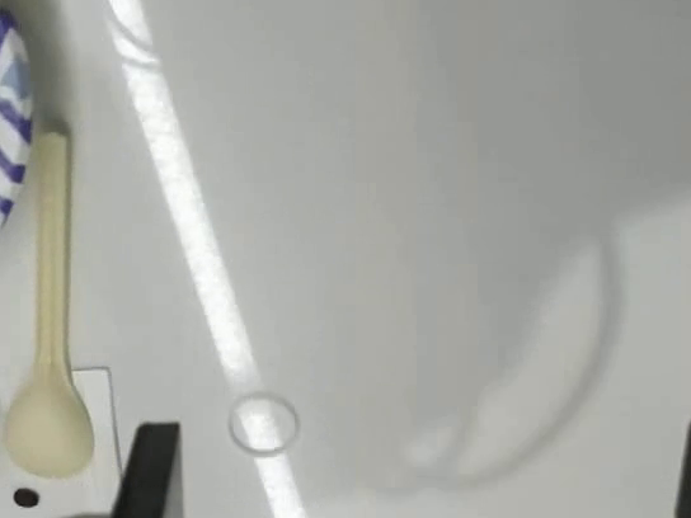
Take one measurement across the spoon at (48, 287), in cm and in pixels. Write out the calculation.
True size ≈ 14.0 cm
Edge pixels: (48, 132), (48, 478)
Apparent size = 478 − 132 = 346 px
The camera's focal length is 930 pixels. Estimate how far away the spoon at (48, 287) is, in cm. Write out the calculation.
Depth = focal length × true size ÷ apparent size = 930 × 14.0 ÷ 346 = 37.6 cm
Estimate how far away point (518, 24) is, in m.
0.31
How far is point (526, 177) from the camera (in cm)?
32.5
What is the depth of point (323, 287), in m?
0.35
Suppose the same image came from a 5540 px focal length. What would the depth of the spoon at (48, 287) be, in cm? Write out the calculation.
Depth = focal length × true size ÷ apparent size = 5540 × 14.0 ÷ 346 = 224.2 cm
